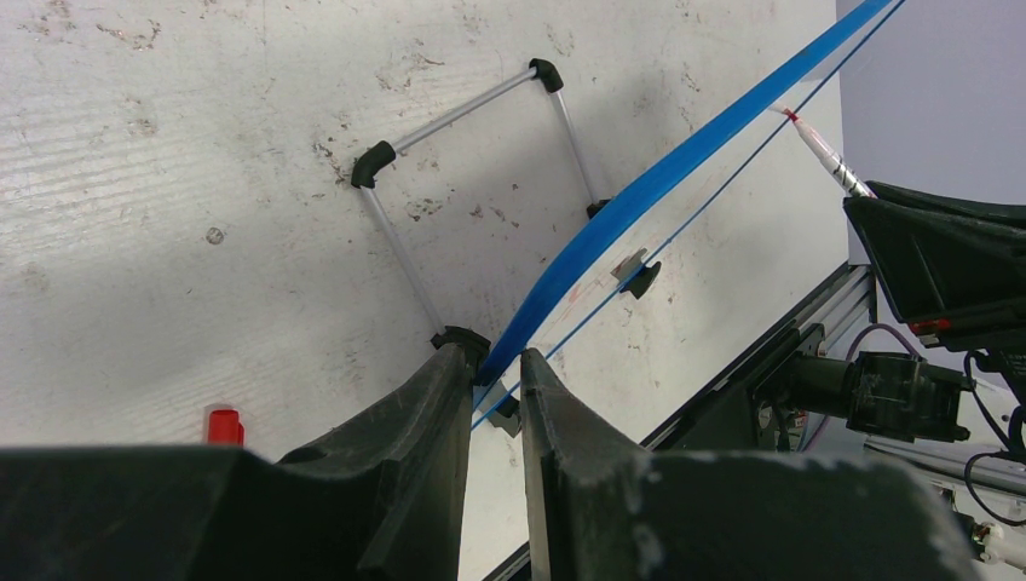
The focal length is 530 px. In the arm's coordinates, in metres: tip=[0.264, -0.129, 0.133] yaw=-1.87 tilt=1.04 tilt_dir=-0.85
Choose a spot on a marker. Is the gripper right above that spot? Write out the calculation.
Marker: at (831, 160)
Going straight down, the gripper lands at: (321, 320)
Gap right in the image ≈ 0.259 m
Gap up in the image ≈ 0.089 m
Image right, in the arm's axes = (cos(yaw), sin(yaw)) = (cos(-1.87), sin(-1.87)) = (-0.295, -0.956)
Image up, in the arm's axes = (-sin(yaw), cos(yaw)) = (0.956, -0.295)
Move = gap right * image right + gap up * image up = 0.259 * (-0.295, -0.956) + 0.089 * (0.956, -0.295) = (0.009, -0.274) m
Goal = tip + move = (0.264, -0.129) + (0.009, -0.274) = (0.273, -0.403) m
Length of the move = sqrt(0.009^2 + (-0.274)^2) = 0.274 m
Lined up (within 0.02 m)? 0.274 >= 0.02, so no
